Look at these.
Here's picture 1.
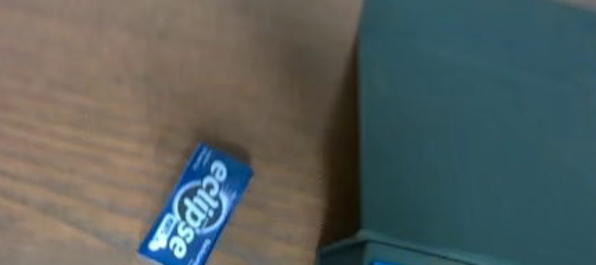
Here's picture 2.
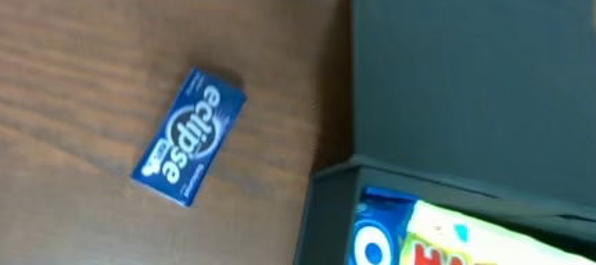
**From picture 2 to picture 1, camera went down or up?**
Up.

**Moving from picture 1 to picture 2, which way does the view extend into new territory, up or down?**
Down.

